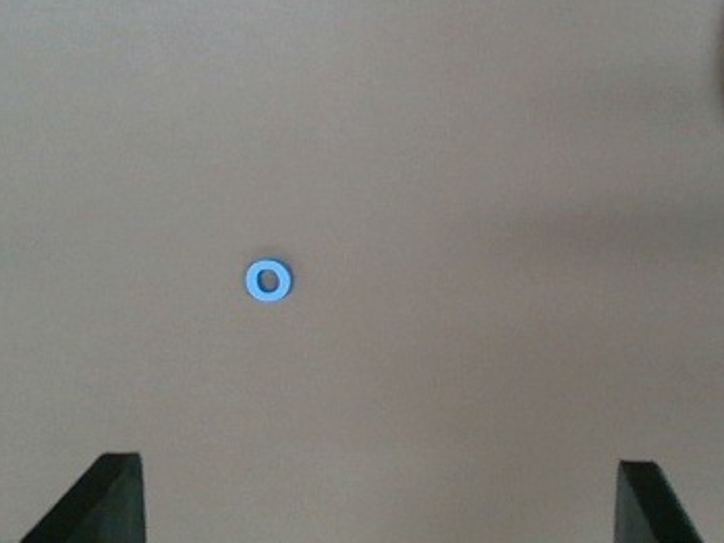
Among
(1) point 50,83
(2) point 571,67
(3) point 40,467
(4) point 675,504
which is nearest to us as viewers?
(4) point 675,504

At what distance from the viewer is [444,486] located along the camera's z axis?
0.646 m

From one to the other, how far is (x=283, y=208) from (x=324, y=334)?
10.1cm

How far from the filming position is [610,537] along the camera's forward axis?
64.5 cm

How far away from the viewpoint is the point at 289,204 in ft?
1.935

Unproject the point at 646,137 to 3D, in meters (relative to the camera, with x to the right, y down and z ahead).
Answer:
(0.202, -0.095, 0.552)

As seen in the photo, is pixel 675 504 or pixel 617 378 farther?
pixel 617 378

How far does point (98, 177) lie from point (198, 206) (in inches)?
2.94

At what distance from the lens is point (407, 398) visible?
2.058 ft

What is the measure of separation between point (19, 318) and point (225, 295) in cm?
15.9

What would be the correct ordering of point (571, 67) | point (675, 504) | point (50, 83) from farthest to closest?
point (50, 83) > point (571, 67) > point (675, 504)

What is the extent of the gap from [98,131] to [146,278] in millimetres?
113

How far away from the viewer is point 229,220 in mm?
598

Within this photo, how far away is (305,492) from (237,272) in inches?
7.35

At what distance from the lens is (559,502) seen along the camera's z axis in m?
0.642

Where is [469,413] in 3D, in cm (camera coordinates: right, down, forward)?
(8.4, 10.8, 62.6)

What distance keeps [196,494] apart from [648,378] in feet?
1.200

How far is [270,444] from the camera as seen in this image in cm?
64.9

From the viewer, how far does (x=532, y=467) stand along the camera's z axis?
0.635 m

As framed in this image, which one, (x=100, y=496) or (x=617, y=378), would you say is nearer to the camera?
(x=100, y=496)

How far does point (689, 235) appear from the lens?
1.868 ft

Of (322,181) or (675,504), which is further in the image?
(322,181)

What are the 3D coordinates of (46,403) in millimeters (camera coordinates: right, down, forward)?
(-243, 100, 655)
